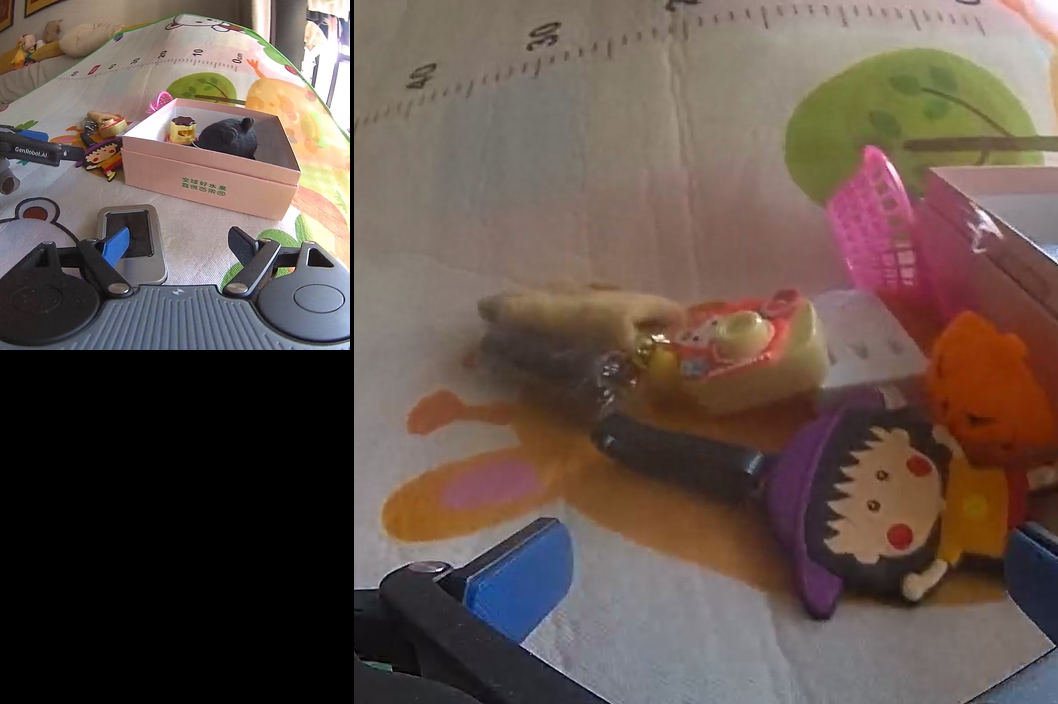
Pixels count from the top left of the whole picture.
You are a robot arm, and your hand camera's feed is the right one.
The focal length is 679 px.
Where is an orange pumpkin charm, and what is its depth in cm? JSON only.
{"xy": [993, 388], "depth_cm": 21.8}
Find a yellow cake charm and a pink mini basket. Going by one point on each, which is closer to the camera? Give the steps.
Yellow cake charm: at (746, 353), depth ≈ 24.6 cm
Pink mini basket: at (879, 230), depth ≈ 30.9 cm
Comparison: 24.6 < 30.9
Answer: yellow cake charm
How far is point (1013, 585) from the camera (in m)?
0.126
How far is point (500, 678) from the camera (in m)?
0.067
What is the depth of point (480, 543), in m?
0.201
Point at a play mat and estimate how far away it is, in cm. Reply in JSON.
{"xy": [510, 124], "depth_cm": 38.3}
